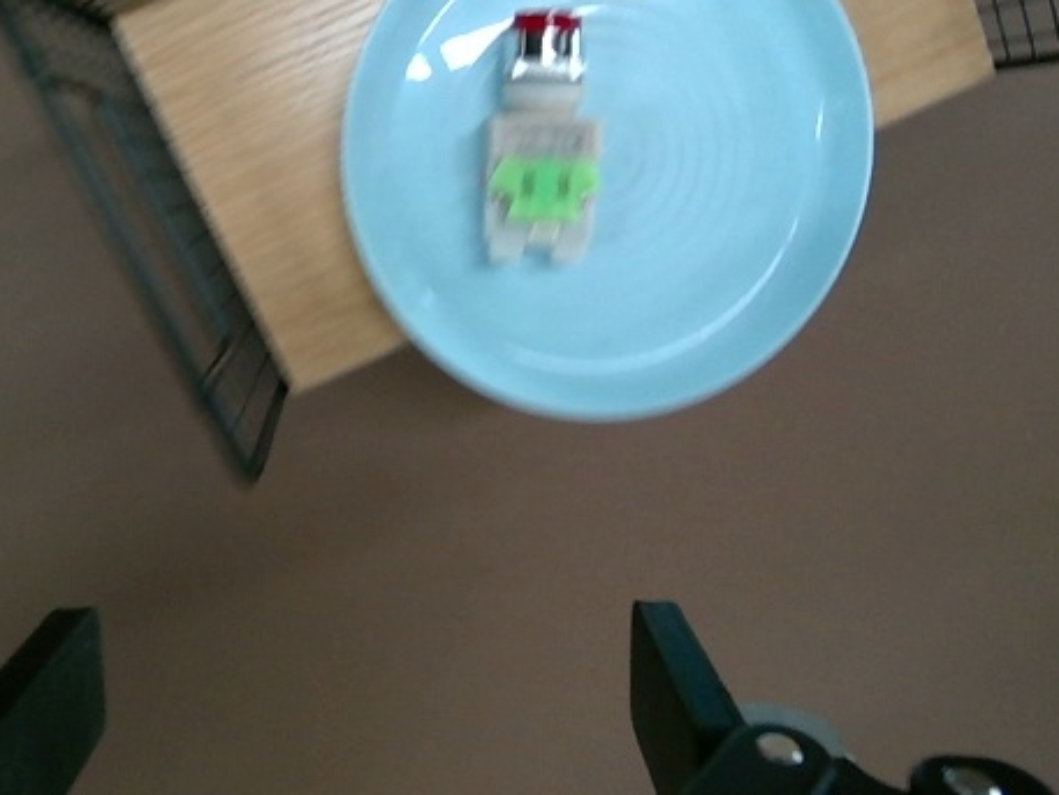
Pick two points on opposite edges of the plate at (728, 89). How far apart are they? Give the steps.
Real size ≈ 17.5 cm
Edges: (344, 147), (872, 147)
Size in pixels = 872 − 344 = 528 px
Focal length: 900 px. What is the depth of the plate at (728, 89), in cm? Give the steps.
Distance = focal length × real size ÷ size in pixels = 900 × 17.5 ÷ 528 = 29.8 cm
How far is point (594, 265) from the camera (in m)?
0.314
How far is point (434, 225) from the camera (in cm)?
30.8
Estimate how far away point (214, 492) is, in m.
0.499
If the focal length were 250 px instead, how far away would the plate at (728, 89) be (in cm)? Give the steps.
Distance = focal length × real size ÷ size in pixels = 250 × 17.5 ÷ 528 = 8.3 cm
